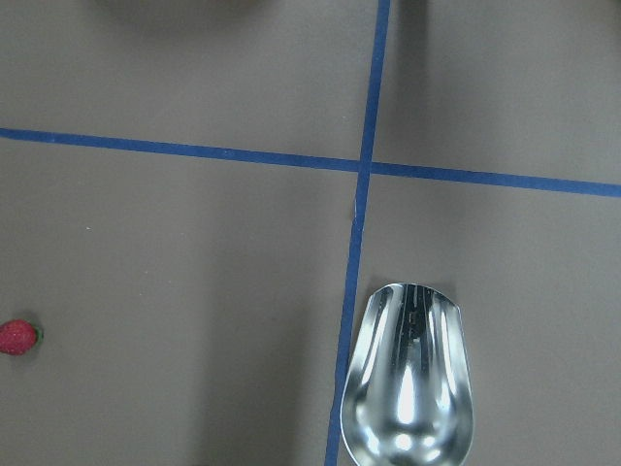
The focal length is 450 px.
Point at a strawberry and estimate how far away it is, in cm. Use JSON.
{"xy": [20, 335], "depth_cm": 38.5}
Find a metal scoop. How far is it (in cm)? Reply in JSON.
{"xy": [406, 407], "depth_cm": 34.3}
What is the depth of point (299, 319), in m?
0.382
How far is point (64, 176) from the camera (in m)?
0.412
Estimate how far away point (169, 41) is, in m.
0.409
